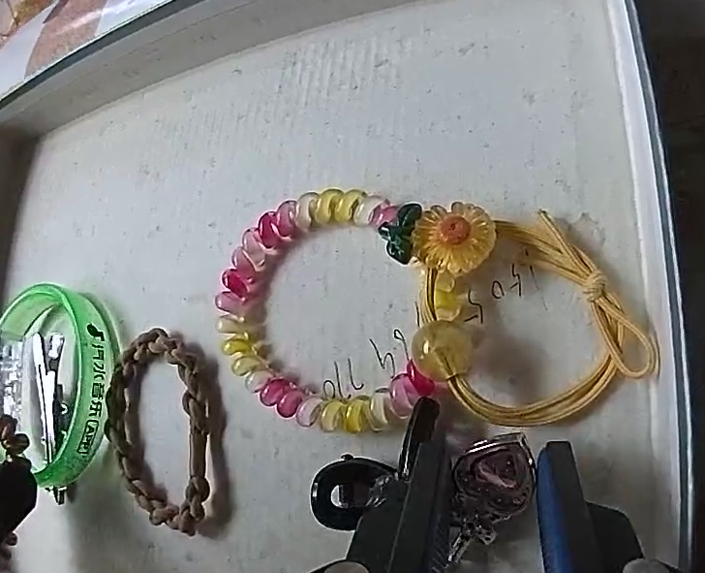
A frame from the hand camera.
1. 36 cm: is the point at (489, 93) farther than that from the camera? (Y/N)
N
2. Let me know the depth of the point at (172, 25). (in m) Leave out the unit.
0.192
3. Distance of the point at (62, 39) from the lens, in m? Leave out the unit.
0.274
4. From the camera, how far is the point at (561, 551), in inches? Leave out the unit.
3.0
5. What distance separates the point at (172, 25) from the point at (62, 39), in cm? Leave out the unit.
13.2
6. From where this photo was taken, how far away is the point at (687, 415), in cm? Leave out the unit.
8.8
